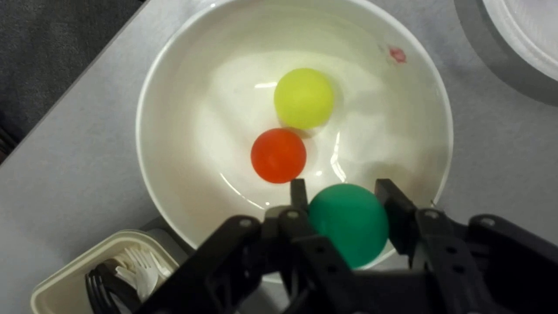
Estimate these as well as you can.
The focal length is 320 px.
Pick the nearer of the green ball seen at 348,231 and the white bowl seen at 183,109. That would be the green ball.
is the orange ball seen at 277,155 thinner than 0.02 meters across no
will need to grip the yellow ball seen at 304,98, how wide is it Around 0.041 meters, I'd say.
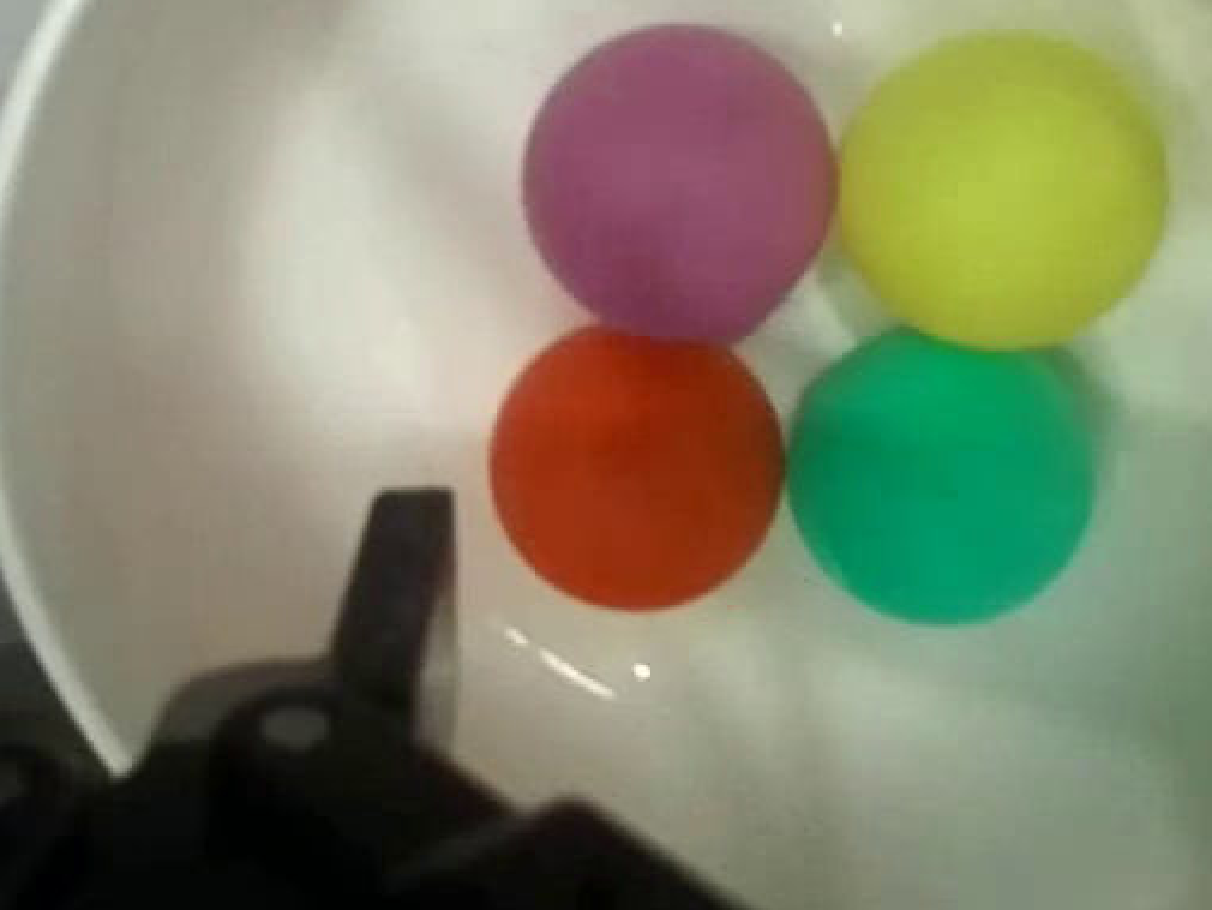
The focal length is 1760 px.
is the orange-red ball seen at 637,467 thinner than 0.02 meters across no
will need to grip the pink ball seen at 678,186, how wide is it Around 0.039 meters, I'd say.
